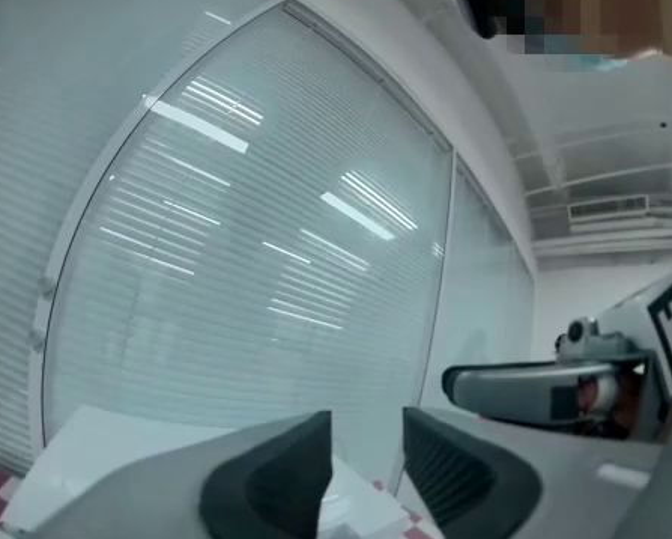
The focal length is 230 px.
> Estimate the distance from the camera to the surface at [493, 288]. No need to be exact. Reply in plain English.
Its depth is about 144 cm.
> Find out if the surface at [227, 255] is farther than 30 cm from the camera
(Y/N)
Y
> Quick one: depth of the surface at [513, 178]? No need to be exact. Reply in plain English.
Depth: 213 cm.
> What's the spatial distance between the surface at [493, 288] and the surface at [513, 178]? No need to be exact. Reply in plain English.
It comes to 165 cm.
